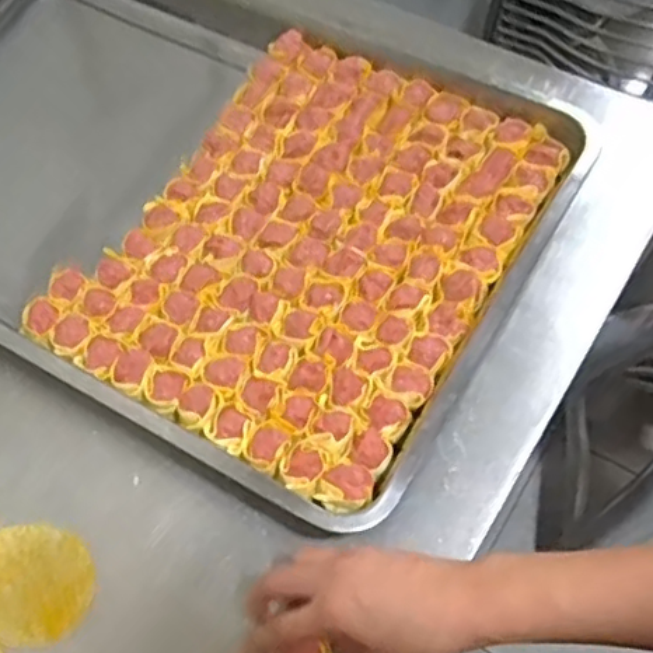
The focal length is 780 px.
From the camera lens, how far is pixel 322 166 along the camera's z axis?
65.0 centimetres

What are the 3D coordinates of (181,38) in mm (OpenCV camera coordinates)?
(-140, -273, 774)

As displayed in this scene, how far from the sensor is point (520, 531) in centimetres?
130.8

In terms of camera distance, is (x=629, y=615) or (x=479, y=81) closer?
(x=629, y=615)

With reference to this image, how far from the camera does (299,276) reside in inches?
23.51

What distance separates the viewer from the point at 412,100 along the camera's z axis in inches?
26.47

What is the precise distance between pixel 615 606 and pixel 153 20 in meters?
0.652

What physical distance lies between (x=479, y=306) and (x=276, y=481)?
19.7cm

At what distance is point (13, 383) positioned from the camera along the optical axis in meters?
0.579

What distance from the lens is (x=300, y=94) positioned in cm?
68.2

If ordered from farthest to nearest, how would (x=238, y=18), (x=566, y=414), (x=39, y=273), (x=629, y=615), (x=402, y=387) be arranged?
(x=566, y=414) > (x=238, y=18) > (x=39, y=273) > (x=402, y=387) > (x=629, y=615)

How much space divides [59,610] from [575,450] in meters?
1.027

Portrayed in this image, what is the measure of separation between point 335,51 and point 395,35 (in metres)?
0.051

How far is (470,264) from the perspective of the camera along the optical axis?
60.3cm

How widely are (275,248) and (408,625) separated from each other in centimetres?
30.7

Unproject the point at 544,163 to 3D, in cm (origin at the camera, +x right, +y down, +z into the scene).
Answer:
(16.6, -12.3, 64.8)

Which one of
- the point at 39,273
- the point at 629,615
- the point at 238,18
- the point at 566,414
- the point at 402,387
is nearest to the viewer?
the point at 629,615

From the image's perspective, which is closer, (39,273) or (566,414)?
(39,273)

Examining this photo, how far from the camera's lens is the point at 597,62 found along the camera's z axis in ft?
3.092

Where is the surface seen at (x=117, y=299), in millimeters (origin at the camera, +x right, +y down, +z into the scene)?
(-158, -21, 585)

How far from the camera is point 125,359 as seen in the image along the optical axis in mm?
557

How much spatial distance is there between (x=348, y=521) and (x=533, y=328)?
0.766 feet

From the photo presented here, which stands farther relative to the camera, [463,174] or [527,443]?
[463,174]
